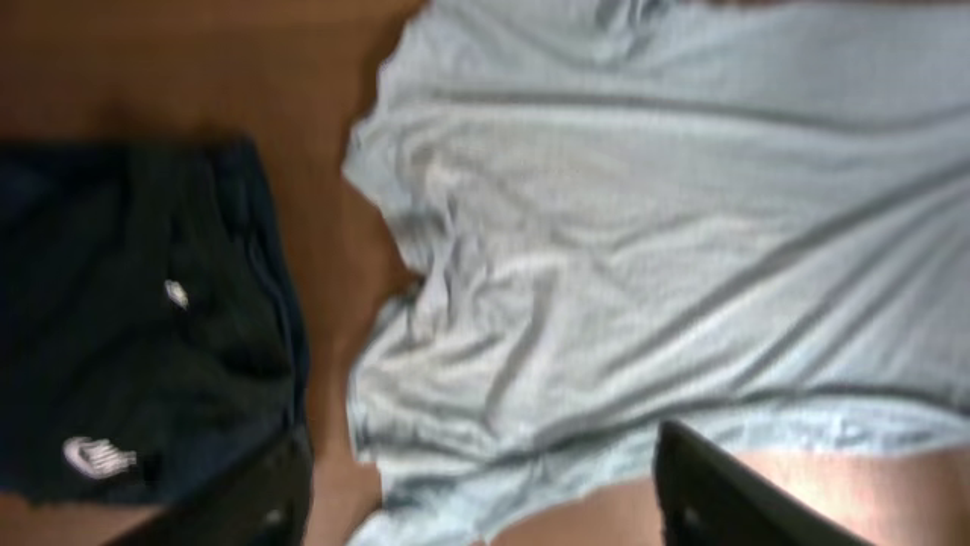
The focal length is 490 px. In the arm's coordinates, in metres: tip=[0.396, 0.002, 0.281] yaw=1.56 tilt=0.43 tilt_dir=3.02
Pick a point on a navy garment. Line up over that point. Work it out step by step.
Navy garment: at (132, 370)
Going straight down, the gripper lands at: (467, 307)
Gap right in the picture ≈ -0.204 m
Gap up in the picture ≈ -0.032 m
Picture right, in the arm's axes = (cos(yaw), sin(yaw)) = (cos(1.56), sin(1.56)) = (0.011, 1.000)
Picture up, in the arm's axes = (-sin(yaw), cos(yaw)) = (-1.000, 0.011)
Move = gap right × picture right + gap up × picture up = -0.204 × (0.011, 1.000) + (-0.032) × (-1.000, 0.011) = (0.030, -0.204) m
Target = tip + move = (0.396, 0.002) + (0.030, -0.204) = (0.426, -0.202) m
Distance to move = √(0.030² + (-0.204)²) = 0.206 m
Already lined up (within 0.02 m)? 0.206 ≥ 0.02, so no
